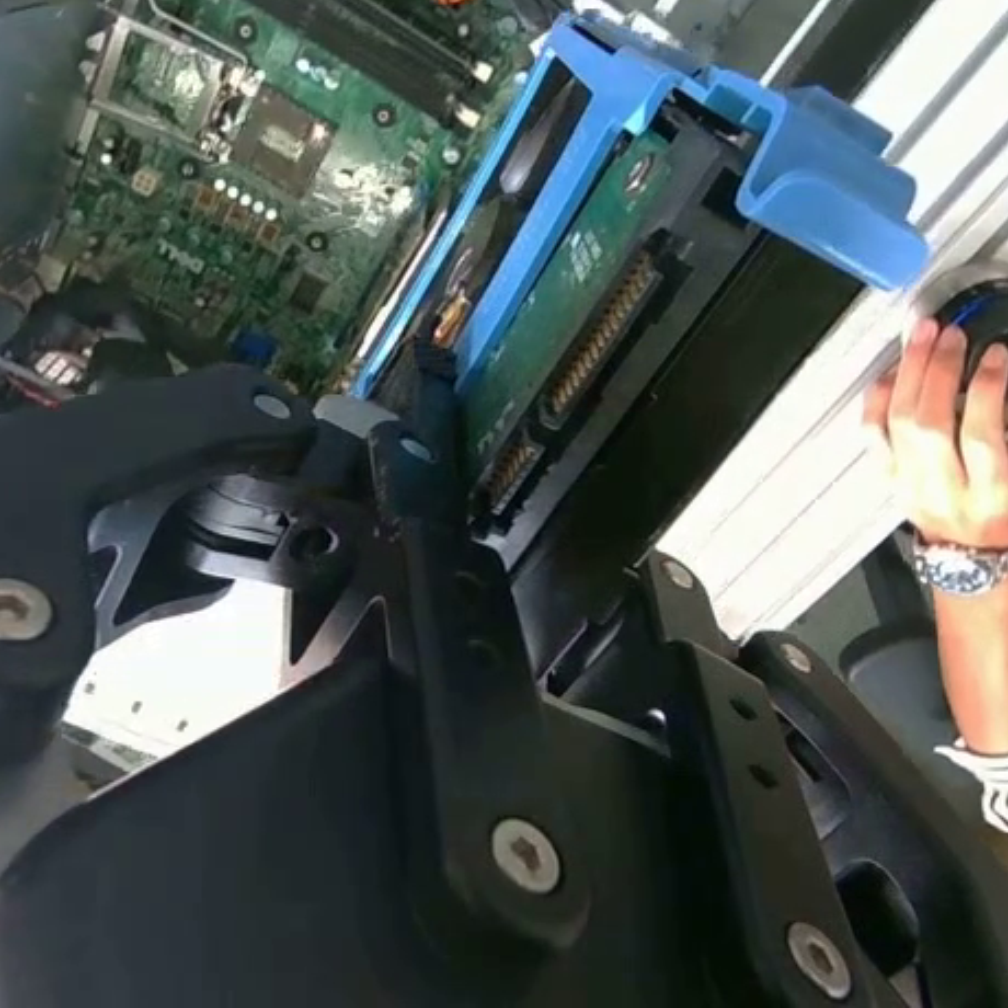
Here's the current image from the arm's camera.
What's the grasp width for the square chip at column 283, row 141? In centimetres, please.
4.1 cm
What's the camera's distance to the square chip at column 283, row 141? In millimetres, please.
439 mm
